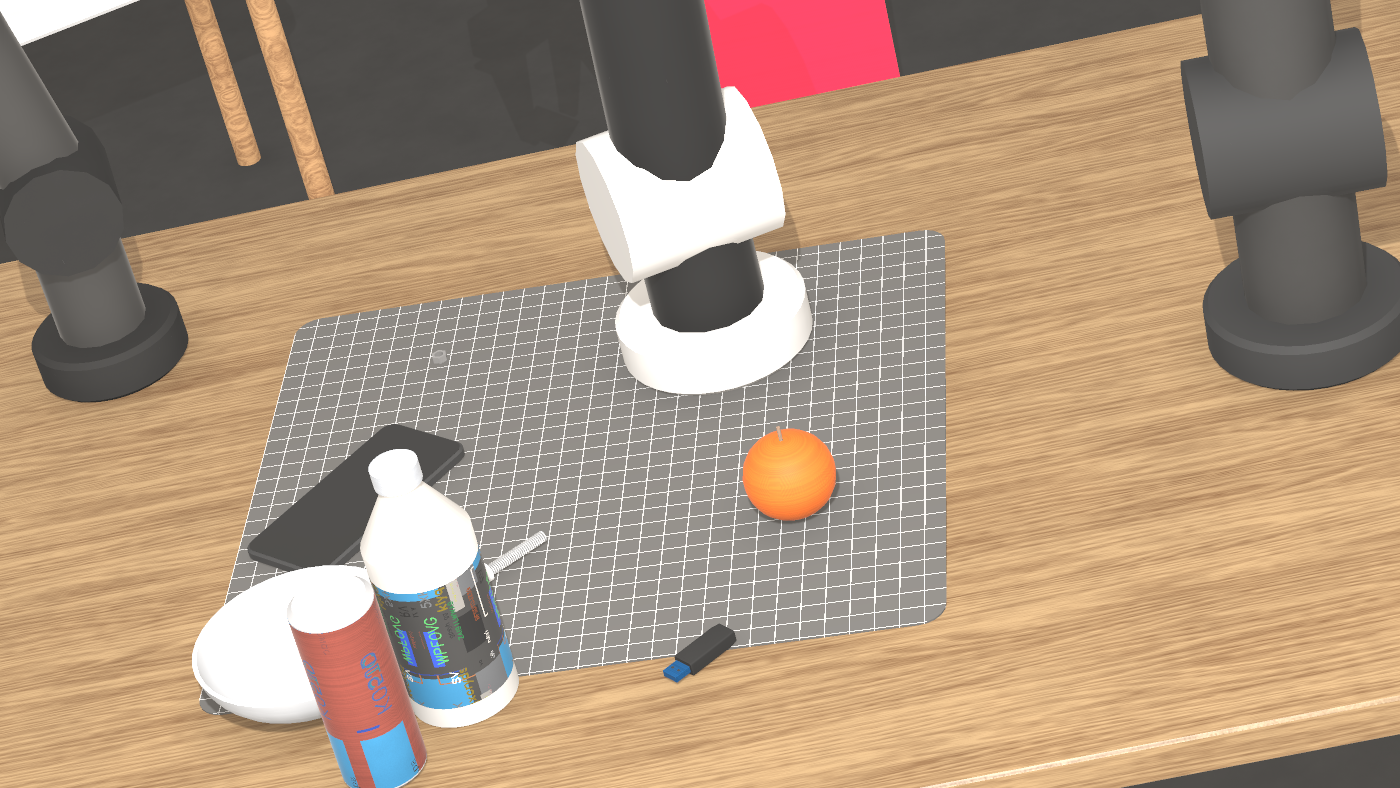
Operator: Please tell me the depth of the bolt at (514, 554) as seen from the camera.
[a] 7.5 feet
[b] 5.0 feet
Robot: [a] 7.5 feet
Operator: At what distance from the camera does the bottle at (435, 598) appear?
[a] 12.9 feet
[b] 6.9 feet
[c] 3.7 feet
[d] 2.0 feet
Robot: [b] 6.9 feet
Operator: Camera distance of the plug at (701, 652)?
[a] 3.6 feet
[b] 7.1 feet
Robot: [b] 7.1 feet
